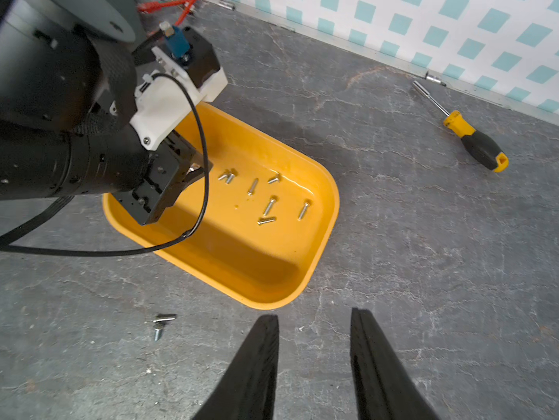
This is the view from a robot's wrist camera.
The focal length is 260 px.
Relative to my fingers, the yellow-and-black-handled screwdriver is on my right.
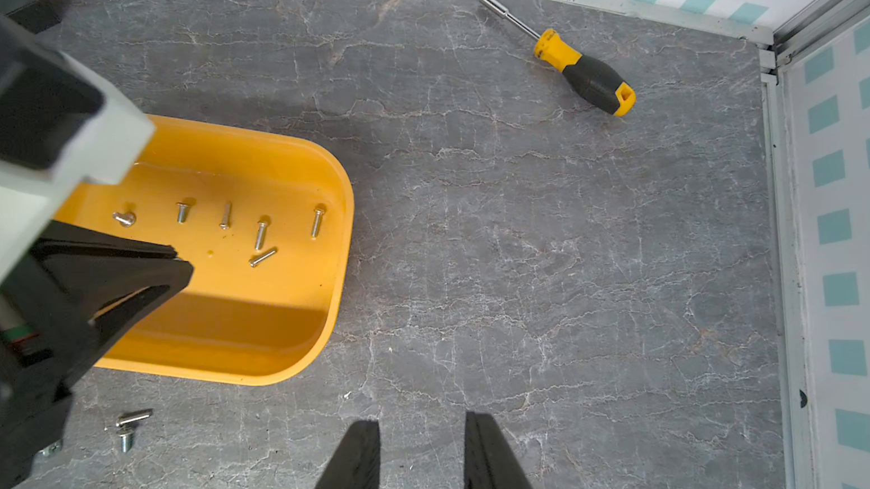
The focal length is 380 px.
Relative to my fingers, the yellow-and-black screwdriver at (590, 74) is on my right.
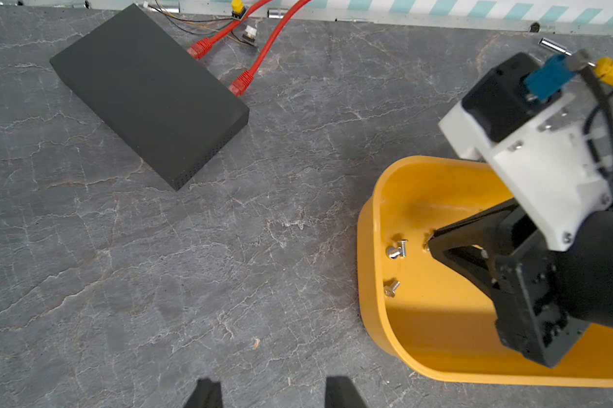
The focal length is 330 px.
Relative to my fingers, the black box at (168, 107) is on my left.
